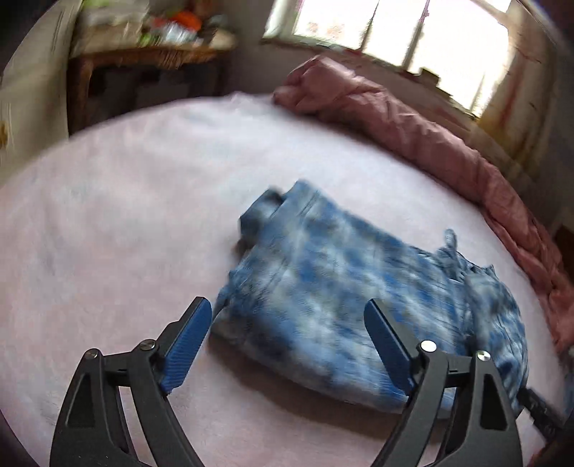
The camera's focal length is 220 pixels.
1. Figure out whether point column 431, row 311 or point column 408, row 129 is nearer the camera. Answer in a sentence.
Comparing how far point column 408, row 129 and point column 431, row 311 are from the camera, the nearer is point column 431, row 311.
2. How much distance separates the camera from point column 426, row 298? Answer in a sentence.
The camera sees point column 426, row 298 at a depth of 17.6 cm.
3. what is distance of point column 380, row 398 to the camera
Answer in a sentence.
The camera is separated from point column 380, row 398 by 9.9 cm.
